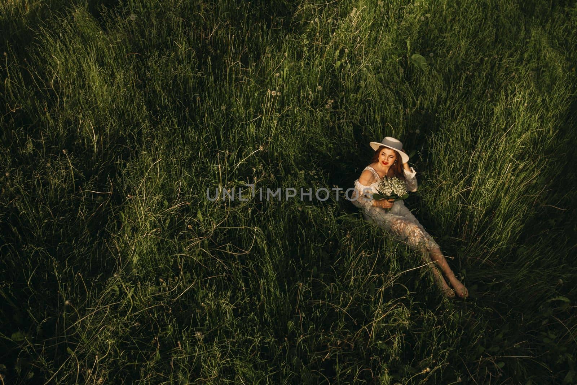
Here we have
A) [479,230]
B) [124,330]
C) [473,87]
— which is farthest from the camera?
[473,87]

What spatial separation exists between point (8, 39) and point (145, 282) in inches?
127

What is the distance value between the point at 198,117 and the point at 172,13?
157 centimetres

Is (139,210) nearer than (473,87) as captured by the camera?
Yes

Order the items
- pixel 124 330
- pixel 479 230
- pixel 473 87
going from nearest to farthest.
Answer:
pixel 124 330
pixel 479 230
pixel 473 87

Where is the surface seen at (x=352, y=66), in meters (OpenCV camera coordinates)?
(0.69, -1.34, 4.74)

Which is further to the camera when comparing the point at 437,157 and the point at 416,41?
the point at 416,41

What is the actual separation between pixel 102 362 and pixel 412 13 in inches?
201

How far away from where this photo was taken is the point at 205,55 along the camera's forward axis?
15.4 feet

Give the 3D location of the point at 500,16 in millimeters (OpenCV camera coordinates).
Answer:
(2809, -2340, 5910)

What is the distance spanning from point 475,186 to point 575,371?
1595mm

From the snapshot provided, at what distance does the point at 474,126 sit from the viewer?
457 centimetres

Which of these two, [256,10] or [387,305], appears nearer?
[387,305]

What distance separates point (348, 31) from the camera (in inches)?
199

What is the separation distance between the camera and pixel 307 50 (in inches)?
187

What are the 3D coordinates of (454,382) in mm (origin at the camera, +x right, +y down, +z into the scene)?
(1009, 1154, 2705)

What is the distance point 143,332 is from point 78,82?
257 centimetres

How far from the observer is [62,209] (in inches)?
131

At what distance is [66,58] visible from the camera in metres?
4.36

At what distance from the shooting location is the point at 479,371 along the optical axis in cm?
300

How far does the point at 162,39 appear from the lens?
4695 mm

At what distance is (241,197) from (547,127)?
330cm

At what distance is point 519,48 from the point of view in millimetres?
5559
